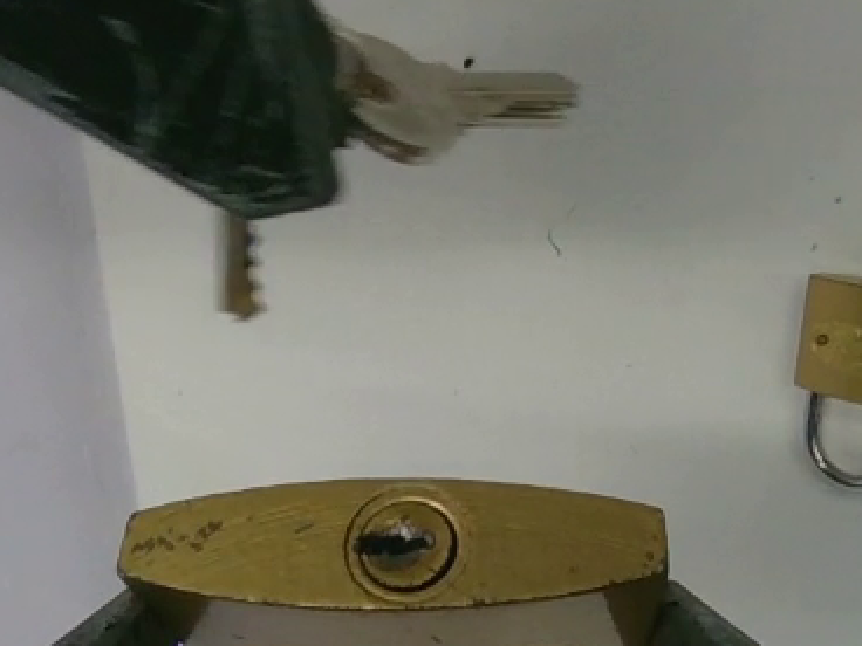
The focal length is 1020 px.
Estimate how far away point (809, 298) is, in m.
0.273
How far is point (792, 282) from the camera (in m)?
0.285
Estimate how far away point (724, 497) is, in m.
0.321
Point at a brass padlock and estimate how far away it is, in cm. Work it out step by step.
Pixel: (425, 612)
Endpoints: (149, 605), (652, 623)
Span in pixels = √((652 - 149)² + (623 - 605)²) = 503 px
Physical span ≈ 6.3 cm
Distance = focal length × physical span / span in pixels = 1020 × 6.3 / 503 = 12.8 cm
